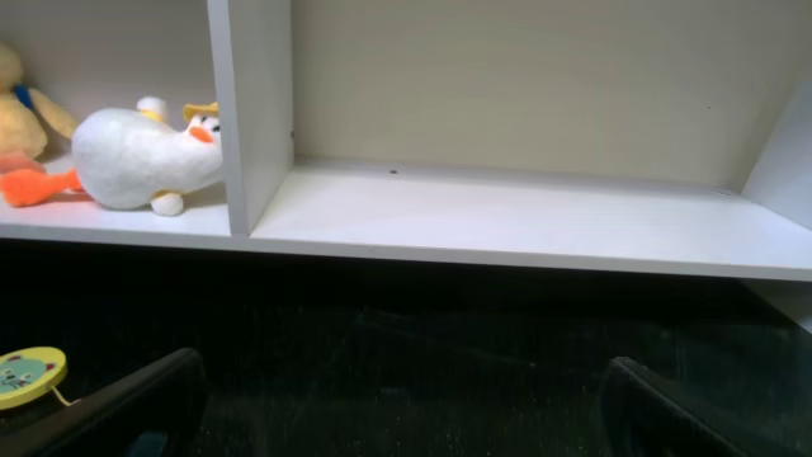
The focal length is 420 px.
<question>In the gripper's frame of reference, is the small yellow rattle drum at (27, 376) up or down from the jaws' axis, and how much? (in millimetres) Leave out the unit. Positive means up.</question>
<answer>-157</answer>
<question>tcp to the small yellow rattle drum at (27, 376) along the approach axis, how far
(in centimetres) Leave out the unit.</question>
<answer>13.3</answer>
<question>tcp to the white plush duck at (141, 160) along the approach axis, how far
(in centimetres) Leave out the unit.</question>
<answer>22.4</answer>
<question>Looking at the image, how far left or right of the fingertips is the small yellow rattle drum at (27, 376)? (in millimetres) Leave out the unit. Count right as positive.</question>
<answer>-273</answer>
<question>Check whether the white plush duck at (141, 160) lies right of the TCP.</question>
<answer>no</answer>
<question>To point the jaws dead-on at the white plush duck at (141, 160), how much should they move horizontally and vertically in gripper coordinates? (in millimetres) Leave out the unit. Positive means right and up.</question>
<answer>[-203, -26]</answer>
